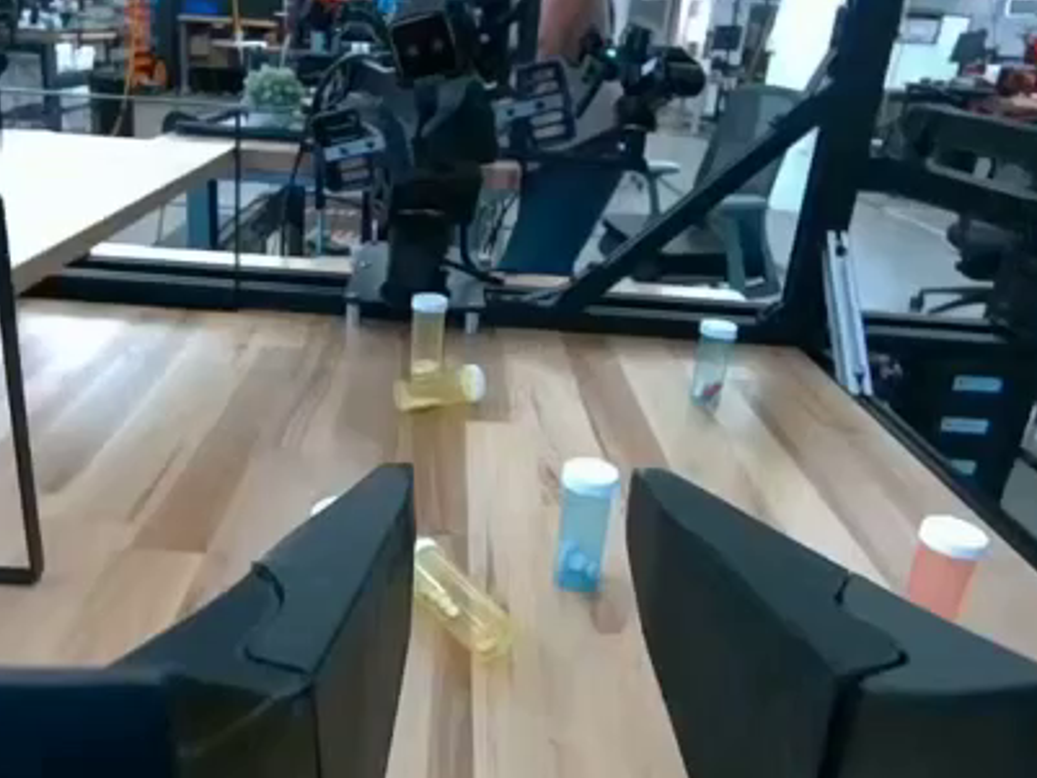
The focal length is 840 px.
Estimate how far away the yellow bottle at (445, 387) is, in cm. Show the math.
Physical size ≈ 6.5 cm
Opposite edges: (394, 396), (486, 381)
Size in pixels = √((486 − 394)² + (396 − 381)²) = 93 px
Distance = focal length × physical size / size in pixels = 840 × 6.5 / 93 = 58.7 cm
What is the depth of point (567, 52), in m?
0.593
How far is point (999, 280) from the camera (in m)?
0.761
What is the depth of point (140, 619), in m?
0.359
